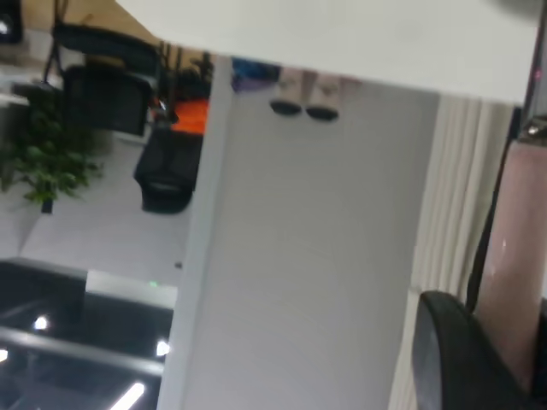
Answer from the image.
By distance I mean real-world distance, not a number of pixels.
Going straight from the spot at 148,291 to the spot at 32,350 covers 101 centimeters.
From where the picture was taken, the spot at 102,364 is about 371 centimeters away.
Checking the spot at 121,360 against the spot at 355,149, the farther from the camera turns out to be the spot at 121,360.
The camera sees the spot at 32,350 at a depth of 384 centimeters.
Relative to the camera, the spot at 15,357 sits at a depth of 388 centimeters.
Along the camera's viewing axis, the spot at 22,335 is 386 centimeters out.
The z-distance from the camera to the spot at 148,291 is 364 centimeters.
